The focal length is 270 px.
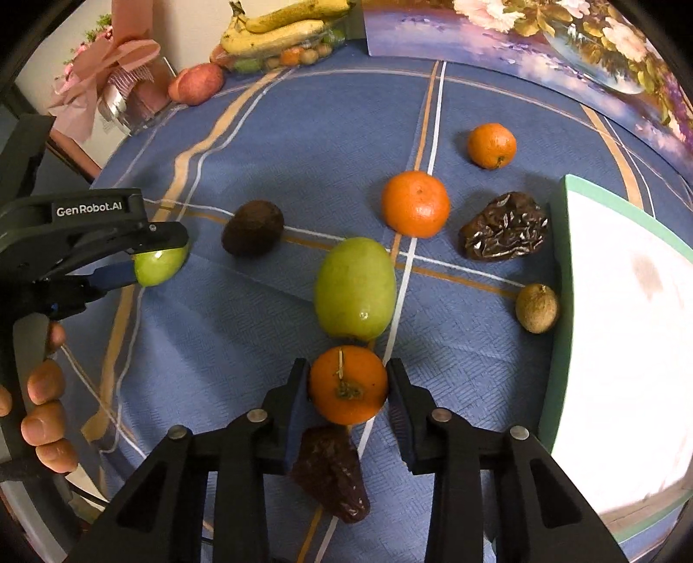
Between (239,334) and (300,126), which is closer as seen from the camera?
(239,334)

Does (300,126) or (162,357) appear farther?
(300,126)

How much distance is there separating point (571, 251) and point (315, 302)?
0.437 ft

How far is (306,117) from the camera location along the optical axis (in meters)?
0.20

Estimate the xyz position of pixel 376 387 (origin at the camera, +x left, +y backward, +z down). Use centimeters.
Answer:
(-1.2, -10.2, 3.6)

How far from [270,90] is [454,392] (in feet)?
1.16

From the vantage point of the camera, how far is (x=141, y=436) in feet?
0.46

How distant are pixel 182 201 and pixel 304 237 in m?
0.14

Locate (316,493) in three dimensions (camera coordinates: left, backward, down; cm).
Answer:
(1.3, -9.7, 8.9)

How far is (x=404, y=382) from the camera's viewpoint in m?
0.10

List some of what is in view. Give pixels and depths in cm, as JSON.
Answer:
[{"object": "wrinkled dark dried fruit", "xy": [331, 474], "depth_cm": 9.7}, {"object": "small stemmed orange mandarin", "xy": [348, 384], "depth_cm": 10.0}, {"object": "white green-edged tray", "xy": [562, 258], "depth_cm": 10.9}]

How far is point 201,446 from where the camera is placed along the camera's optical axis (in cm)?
6.5

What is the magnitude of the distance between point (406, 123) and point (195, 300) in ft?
0.69

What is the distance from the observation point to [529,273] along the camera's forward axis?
128 millimetres

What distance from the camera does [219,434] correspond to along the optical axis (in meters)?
0.07

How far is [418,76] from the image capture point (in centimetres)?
20.2

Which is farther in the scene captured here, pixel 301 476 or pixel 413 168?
pixel 413 168

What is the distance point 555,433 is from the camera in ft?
0.26
